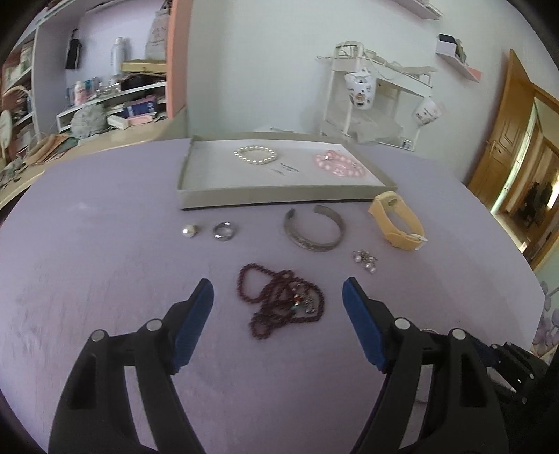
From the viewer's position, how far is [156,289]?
153 mm

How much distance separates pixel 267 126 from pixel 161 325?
0.946m

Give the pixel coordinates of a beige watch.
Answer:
(397, 224)

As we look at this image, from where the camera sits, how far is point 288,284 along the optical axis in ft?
0.565

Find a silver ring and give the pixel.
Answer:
(224, 231)

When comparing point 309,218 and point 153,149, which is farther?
point 153,149

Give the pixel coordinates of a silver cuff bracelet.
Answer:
[313, 231]

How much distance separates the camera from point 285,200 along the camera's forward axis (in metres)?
0.251

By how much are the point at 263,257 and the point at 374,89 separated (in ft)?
2.052

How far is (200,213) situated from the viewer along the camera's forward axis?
8.92 inches

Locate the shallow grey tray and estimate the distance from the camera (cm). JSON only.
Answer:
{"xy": [196, 164], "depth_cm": 29.5}

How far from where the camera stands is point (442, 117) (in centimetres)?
96.8

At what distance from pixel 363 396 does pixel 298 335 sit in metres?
0.070

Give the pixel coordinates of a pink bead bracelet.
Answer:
[341,164]

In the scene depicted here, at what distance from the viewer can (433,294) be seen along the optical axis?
181 millimetres

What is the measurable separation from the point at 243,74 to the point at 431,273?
2.916 feet

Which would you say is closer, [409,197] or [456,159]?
[409,197]

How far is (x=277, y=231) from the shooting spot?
222 millimetres

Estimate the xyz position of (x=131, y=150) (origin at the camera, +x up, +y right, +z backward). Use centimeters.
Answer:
(15.7, -29.7, -33.8)

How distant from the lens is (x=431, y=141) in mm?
1093

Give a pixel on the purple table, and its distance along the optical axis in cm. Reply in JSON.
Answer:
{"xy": [104, 279], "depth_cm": 14.6}

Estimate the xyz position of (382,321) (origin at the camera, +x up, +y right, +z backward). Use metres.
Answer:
(-0.038, 0.042, -0.074)

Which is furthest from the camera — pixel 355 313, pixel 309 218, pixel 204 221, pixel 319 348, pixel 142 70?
pixel 142 70
